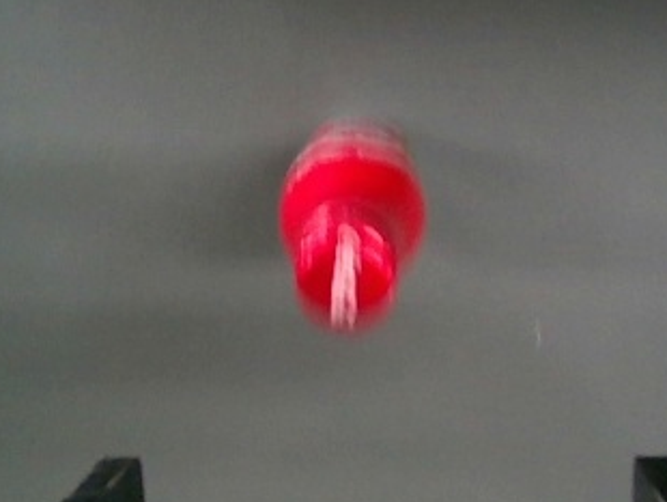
In this image, which is closer: the spot at (274, 26) or the spot at (341, 231)?
spot at (341, 231)
The spot at (310, 261) from the spot at (231, 24), distance (centimetres)? Just the number.
15.4
What's the range from the camera to the spot at (214, 136) (centimetres)? Just the number.
39.4
From the camera, how far is the spot at (289, 429) (centimetres)? Just the number.
42.5
what is distance of the spot at (100, 93) to the camera
Give it in centimetres. Just the number.
39.2
Does the spot at (231, 24) appear closer to the camera than the spot at (310, 261) in this picture? (yes/no)
no
Roughly how far is the spot at (341, 231) from the spot at (100, 93) in the actual scene (centimetres)? Just the number.
17.1
